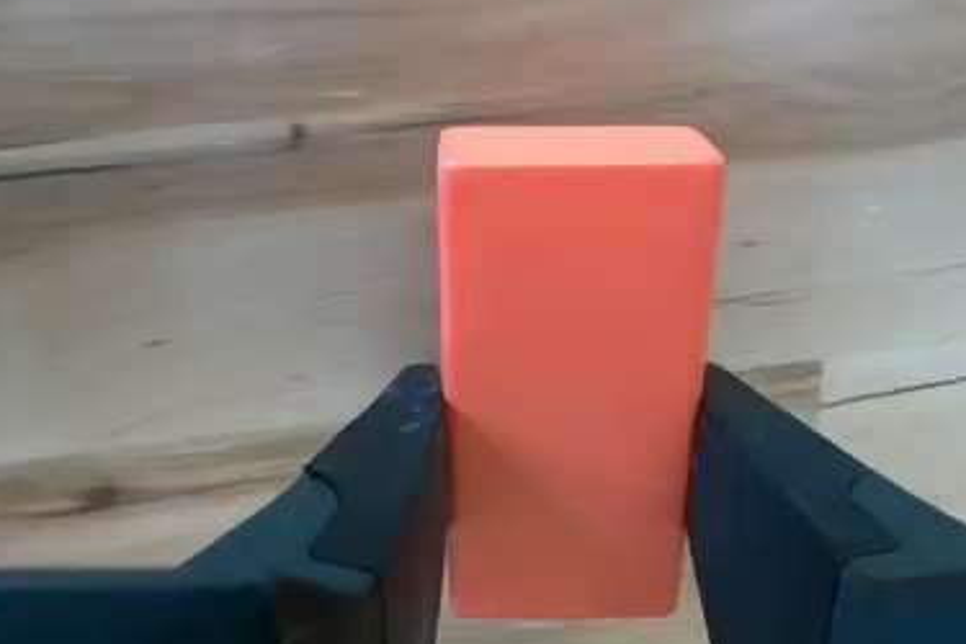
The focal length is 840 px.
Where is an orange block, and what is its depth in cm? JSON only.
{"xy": [580, 207], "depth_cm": 8.7}
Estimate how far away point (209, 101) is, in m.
0.100
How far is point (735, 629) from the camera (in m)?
0.080
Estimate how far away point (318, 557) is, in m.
0.061
